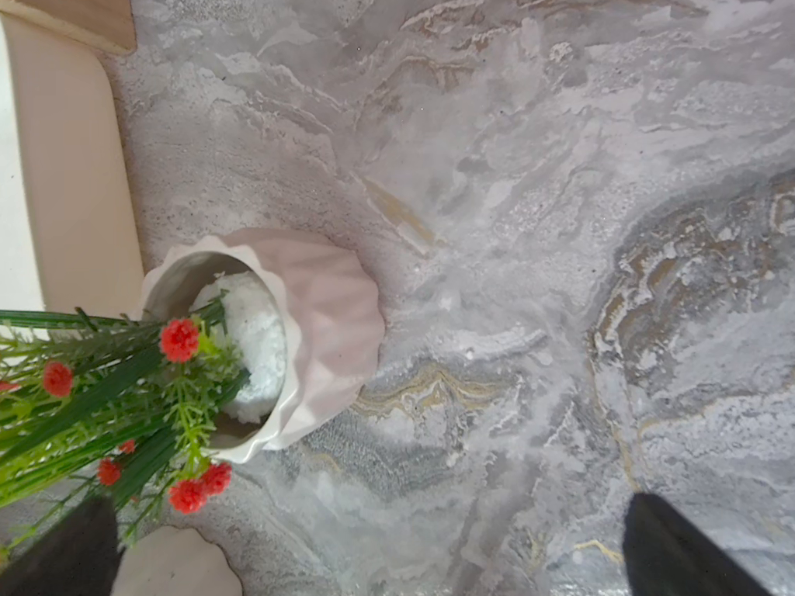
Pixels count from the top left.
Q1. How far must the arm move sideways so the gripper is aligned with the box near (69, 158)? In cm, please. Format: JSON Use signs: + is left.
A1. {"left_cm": 16.4}

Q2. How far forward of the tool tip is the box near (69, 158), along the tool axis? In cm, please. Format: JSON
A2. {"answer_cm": 20.8}

